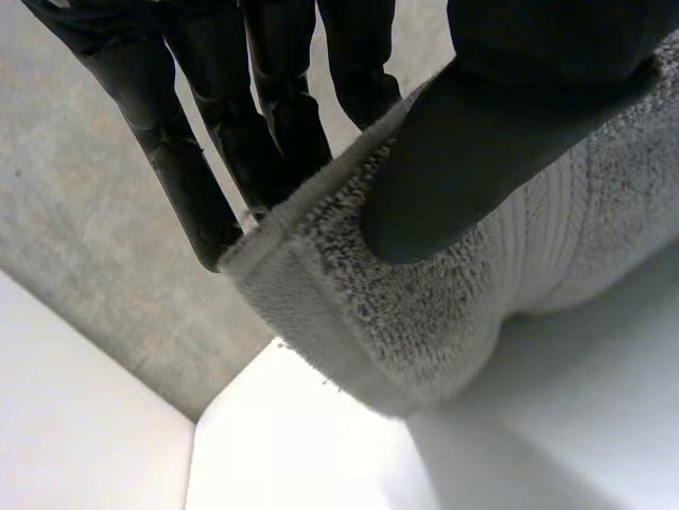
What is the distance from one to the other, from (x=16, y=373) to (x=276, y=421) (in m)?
0.32

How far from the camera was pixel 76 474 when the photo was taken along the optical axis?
0.46 meters

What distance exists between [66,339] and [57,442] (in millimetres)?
200

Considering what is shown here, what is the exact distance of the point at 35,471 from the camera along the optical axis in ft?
1.40

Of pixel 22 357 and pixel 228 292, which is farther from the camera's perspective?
pixel 228 292

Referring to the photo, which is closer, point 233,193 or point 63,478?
point 63,478

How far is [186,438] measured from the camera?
2.170 feet

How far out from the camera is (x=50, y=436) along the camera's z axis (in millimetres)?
471

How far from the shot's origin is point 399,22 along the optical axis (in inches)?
29.29

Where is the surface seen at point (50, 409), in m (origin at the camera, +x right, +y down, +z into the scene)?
(-0.352, 0.183, 0.500)

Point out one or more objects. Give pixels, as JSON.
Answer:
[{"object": "towel", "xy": [424, 308]}]

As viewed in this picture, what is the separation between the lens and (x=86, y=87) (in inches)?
24.73

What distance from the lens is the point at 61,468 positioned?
45.0cm

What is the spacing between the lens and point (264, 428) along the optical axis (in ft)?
1.77

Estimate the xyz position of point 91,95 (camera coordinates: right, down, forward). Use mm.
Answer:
(-381, -250, 631)

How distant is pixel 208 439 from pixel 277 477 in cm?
23.4

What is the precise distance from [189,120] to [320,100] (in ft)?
0.73
